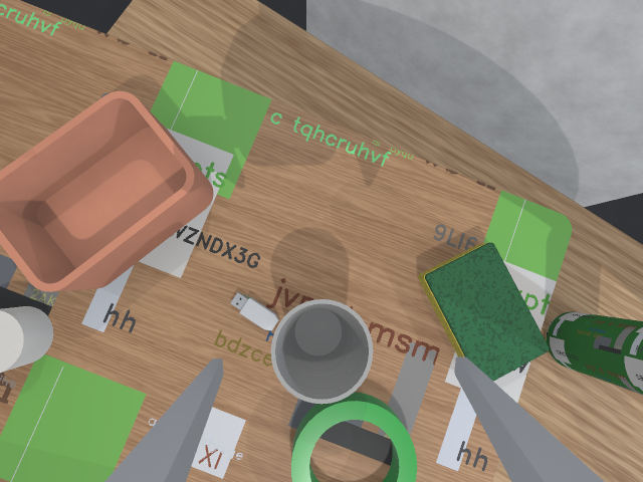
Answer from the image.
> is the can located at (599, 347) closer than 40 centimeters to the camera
Yes.
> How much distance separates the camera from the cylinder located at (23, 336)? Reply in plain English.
About 29.4 centimeters.
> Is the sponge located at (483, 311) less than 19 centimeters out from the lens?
No.
